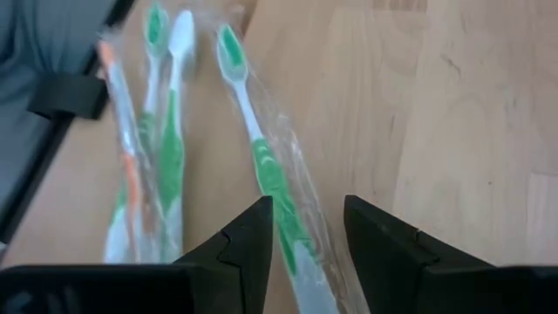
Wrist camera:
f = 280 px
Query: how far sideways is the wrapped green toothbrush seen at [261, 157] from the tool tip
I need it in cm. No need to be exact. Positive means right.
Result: -2
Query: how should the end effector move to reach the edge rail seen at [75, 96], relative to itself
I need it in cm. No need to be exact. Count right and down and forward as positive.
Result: (-13, -3, +7)
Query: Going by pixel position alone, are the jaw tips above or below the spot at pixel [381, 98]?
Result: below
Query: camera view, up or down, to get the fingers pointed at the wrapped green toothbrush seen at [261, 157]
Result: up
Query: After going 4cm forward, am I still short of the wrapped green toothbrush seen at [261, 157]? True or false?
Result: false
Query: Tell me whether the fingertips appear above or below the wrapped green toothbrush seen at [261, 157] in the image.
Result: below
